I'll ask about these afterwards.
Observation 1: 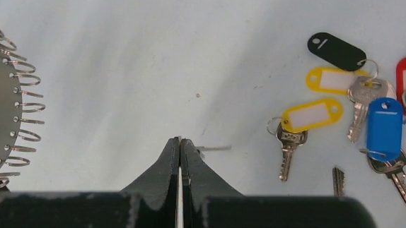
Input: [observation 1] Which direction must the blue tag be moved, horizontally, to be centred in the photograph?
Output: left
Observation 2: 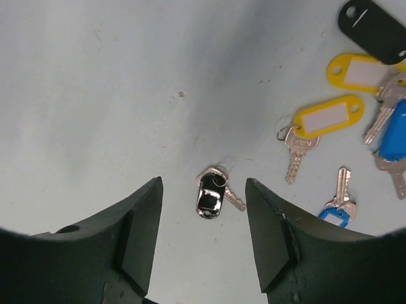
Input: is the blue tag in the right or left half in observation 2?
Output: right
